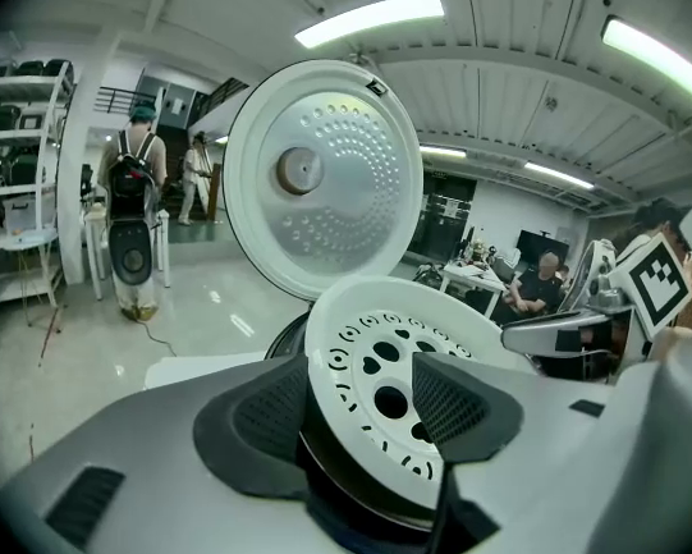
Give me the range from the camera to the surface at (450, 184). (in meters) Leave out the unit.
3.89
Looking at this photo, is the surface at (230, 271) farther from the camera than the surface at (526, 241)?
no
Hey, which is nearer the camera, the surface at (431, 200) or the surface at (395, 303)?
surface at (395, 303)
